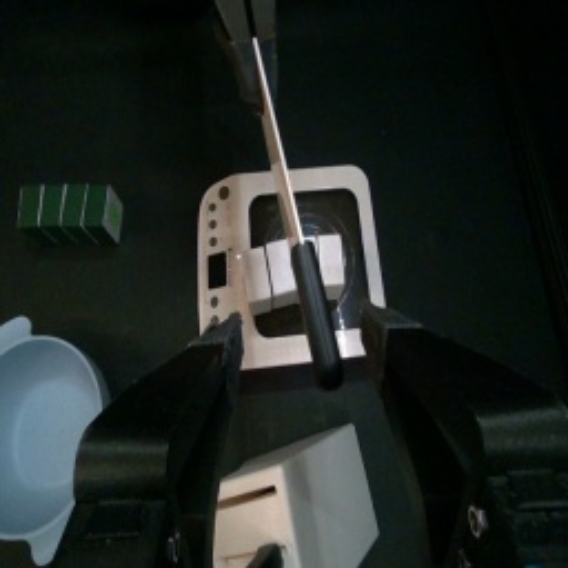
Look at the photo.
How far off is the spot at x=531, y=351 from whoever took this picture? Approx. 0.375 m
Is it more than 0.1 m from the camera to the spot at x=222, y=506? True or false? True
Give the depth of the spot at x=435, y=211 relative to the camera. Approx. 0.414 m
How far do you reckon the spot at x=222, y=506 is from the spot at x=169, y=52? Approx. 0.431 m
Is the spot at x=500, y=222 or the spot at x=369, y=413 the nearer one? The spot at x=369, y=413
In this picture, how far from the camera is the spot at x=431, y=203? Approx. 0.417 m
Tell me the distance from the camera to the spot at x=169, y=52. Approx. 0.463 m
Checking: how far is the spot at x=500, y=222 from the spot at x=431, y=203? Approx. 0.084 m
